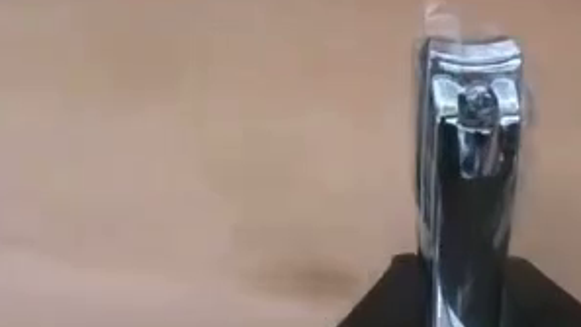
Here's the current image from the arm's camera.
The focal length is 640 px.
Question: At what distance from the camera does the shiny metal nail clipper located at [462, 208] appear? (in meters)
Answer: 0.09 m.

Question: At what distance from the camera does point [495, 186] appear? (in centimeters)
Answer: 9 cm.

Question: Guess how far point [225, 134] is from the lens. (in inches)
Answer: 7 in.

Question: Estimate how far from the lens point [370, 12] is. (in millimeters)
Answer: 163 mm.

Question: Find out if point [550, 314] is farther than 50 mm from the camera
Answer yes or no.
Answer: Yes.

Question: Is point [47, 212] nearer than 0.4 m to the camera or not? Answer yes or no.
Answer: Yes.

